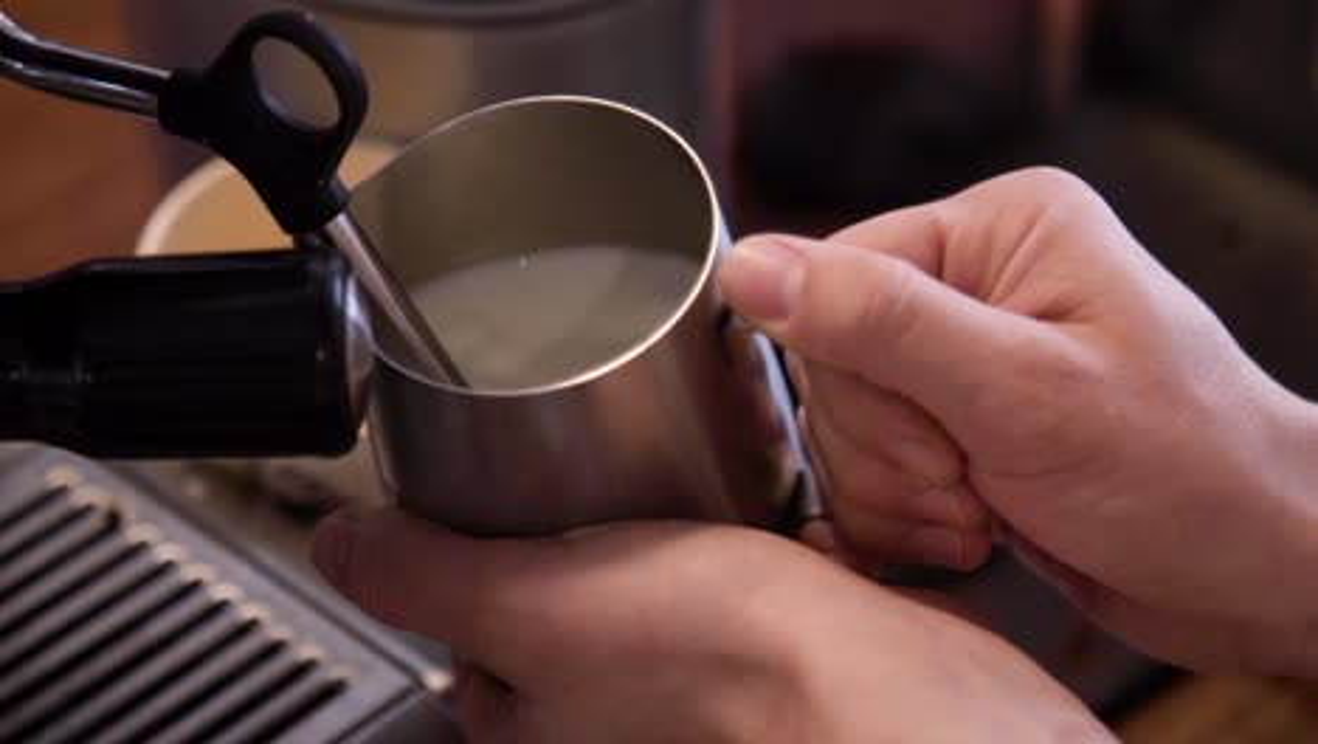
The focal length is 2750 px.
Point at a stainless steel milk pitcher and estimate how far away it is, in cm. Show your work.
Pixel: (618, 407)
Edges: (471, 119), (663, 514)
Size in the image = √((663 − 471)² + (514 − 119)²) = 439 px
Actual size ≈ 9.0 cm
Depth = focal length × actual size ÷ size in the image = 2750 × 9.0 ÷ 439 = 56.4 cm
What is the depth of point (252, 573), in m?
0.639
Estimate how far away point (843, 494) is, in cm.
62.7
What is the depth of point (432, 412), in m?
0.535
